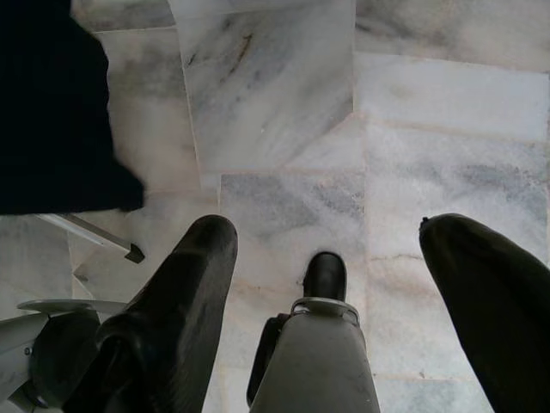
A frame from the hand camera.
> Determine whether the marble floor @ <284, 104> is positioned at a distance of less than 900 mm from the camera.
yes
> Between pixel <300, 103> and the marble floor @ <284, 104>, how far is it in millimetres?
31
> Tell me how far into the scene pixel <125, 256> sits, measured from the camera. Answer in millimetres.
669
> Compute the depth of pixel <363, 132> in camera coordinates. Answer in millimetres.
615
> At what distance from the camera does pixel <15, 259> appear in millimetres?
749
